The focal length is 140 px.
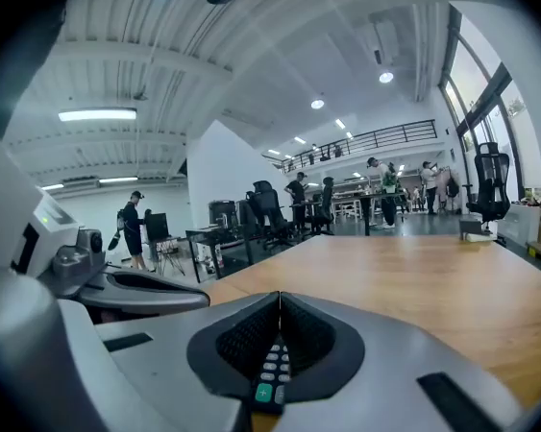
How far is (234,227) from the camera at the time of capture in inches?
63.84

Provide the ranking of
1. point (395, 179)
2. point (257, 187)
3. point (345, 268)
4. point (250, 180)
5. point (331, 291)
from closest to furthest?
1. point (331, 291)
2. point (345, 268)
3. point (395, 179)
4. point (257, 187)
5. point (250, 180)

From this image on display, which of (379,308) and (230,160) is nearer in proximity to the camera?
(379,308)

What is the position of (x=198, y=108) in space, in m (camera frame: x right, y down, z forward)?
(-1.285, -1.877, 2.113)

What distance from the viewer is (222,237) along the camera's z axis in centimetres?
148.6

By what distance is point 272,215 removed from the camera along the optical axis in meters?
2.14

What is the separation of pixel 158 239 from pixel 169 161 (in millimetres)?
2877

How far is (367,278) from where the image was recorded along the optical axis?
33.1 centimetres

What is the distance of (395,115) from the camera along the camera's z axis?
4.02 meters

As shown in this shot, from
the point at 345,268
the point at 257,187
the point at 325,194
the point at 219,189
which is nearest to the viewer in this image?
the point at 345,268

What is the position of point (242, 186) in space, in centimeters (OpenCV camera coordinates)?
(-77.2, -81.0, 396.0)

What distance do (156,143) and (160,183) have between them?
8.965 feet

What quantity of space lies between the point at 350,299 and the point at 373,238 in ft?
1.90

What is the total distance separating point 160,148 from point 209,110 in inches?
82.79

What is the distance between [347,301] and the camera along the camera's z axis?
0.27 metres

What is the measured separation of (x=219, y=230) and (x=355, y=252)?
1291mm

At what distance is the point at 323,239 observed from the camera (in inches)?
34.14

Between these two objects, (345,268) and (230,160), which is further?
(230,160)

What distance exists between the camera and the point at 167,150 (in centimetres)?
323.6

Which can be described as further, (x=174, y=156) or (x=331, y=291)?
(x=174, y=156)

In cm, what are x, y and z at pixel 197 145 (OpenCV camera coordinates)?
(-163.3, -156.9, 291.5)

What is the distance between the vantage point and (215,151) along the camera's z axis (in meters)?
3.35

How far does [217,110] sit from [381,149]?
231.95 inches
